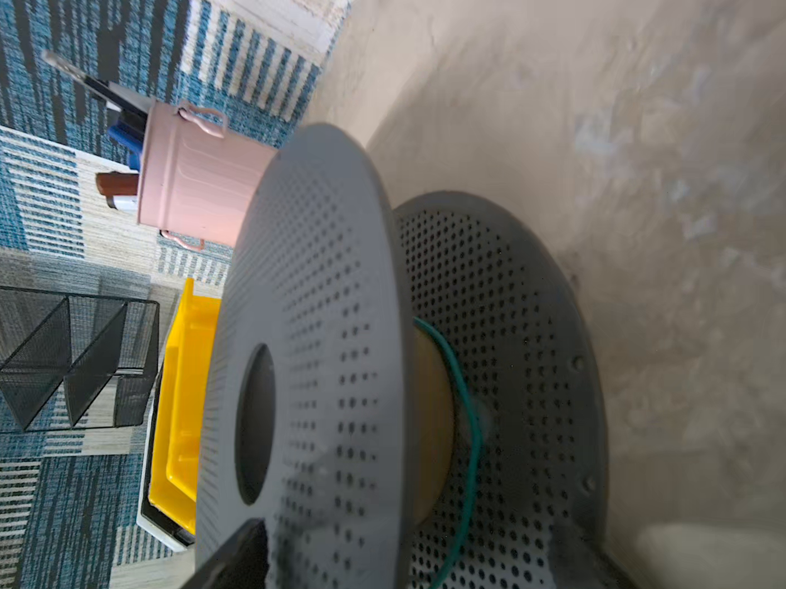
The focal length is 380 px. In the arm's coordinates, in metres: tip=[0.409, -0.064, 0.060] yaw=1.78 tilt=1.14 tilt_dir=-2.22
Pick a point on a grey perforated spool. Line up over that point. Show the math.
Grey perforated spool: at (320, 290)
Spot straight below the gripper: (404, 544)
Offset right in the image ≈ -0.001 m
Offset up in the image ≈ 0.058 m
Image right, in the arm's axes = (cos(yaw), sin(yaw)) = (cos(1.78), sin(1.78)) = (-0.208, 0.978)
Image up, in the arm's axes = (-sin(yaw), cos(yaw)) = (-0.978, -0.208)
Move = offset right × image right + offset up × image up = -0.001 × (-0.208, 0.978) + 0.058 × (-0.978, -0.208) = (-0.057, -0.013) m
Target = tip + move = (0.409, -0.064) + (-0.057, -0.013) = (0.352, -0.077) m
Length of the move = √((-0.057)² + (-0.013)²) = 0.058 m
Already lined up (within 0.02 m)? 0.058 ≥ 0.02, so no
